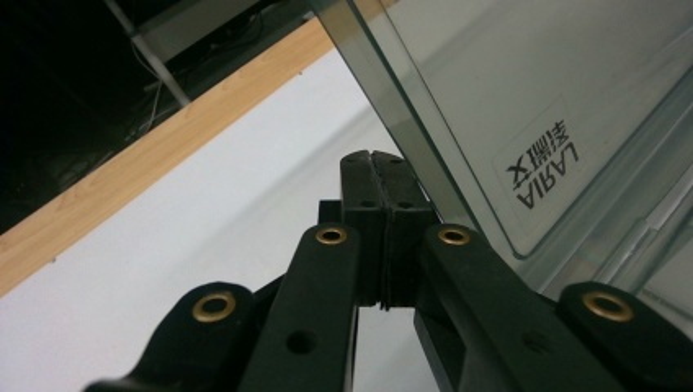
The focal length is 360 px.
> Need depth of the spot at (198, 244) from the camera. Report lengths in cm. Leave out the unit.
19.0
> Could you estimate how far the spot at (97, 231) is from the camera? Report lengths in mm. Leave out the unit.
217
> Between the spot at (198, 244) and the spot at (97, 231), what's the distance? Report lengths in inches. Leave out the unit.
3.1
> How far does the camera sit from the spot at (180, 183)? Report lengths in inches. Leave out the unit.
8.8
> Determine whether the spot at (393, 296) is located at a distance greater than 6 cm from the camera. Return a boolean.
true
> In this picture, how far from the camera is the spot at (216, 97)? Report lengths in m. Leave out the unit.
0.316
